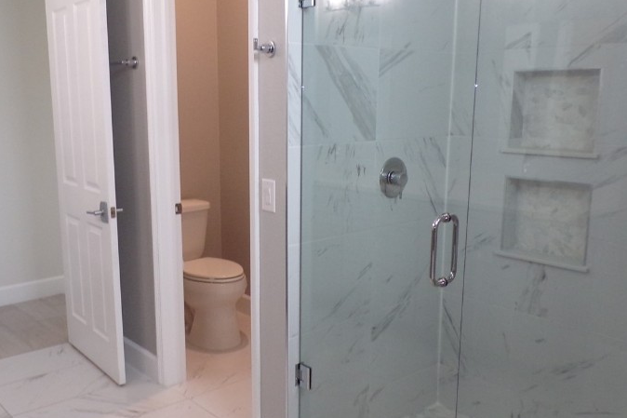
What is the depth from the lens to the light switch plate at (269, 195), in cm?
259.6
